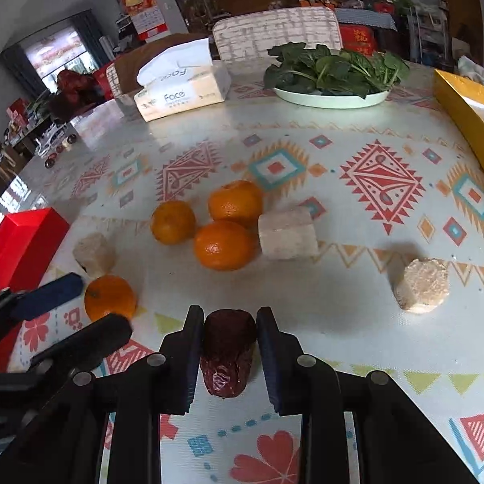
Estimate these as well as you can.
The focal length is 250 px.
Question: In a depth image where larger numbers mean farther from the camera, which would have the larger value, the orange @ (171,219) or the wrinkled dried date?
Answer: the orange

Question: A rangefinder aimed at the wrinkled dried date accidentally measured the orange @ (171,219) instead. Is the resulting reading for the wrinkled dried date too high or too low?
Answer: too high

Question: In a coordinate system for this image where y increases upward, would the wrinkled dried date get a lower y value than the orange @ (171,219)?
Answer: yes

